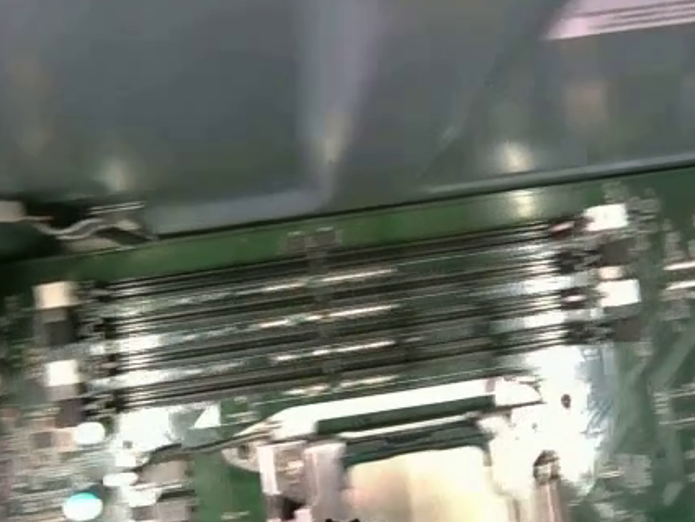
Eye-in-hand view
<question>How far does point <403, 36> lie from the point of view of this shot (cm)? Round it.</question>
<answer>Its depth is about 9 cm.</answer>
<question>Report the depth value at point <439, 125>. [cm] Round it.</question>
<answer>It's roughly 13 cm from the lens.</answer>
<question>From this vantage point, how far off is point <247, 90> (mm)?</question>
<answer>It's about 99 mm away.</answer>
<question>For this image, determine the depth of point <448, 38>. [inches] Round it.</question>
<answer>Around 3 in.</answer>
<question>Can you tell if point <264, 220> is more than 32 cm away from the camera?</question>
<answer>nope</answer>
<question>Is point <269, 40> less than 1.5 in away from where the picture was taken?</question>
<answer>nope</answer>
